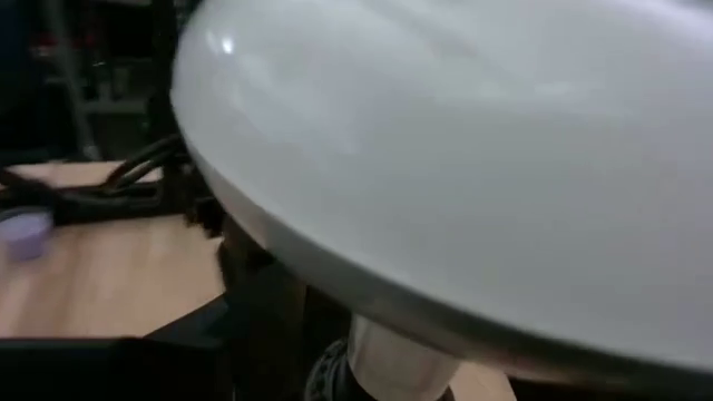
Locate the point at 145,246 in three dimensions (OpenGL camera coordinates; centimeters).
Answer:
(-28.0, -5.9, -46.3)

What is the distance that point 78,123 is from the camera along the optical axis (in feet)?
6.58

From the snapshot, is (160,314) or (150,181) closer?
(160,314)

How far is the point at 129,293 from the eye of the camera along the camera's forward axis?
1.306ft

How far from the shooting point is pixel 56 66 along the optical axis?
6.282 ft

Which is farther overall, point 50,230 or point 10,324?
point 50,230

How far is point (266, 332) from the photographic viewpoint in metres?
0.07

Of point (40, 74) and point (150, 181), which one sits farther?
point (40, 74)

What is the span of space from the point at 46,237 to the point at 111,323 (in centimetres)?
15.6

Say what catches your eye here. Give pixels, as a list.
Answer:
- white globe (468, 167)

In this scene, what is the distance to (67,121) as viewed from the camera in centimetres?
199.7

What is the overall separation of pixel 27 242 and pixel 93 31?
7.846ft

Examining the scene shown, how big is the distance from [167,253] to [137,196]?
12.1cm

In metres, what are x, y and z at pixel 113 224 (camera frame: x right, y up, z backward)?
(-0.342, -0.032, -0.491)

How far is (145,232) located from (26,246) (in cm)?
12.1

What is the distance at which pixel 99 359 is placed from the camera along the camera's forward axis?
3.3 centimetres

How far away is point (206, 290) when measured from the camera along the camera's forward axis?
0.42 metres

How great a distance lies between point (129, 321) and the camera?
0.37 m
